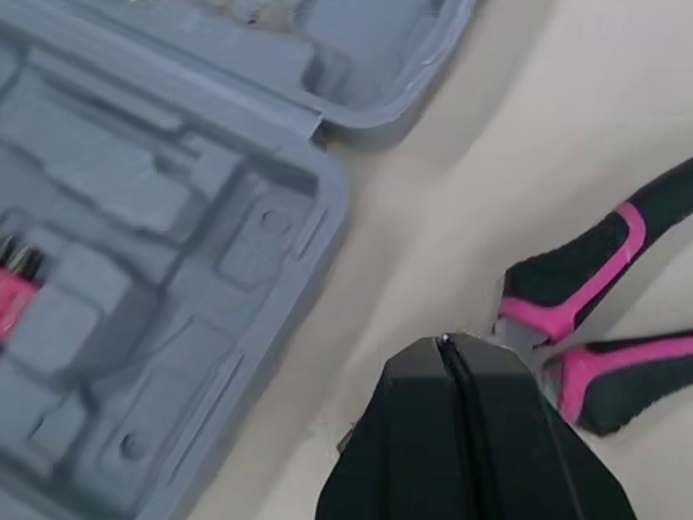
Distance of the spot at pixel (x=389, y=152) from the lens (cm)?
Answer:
18.7
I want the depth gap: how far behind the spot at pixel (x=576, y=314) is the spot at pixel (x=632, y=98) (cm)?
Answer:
3.3
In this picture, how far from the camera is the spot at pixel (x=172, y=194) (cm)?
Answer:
18.1
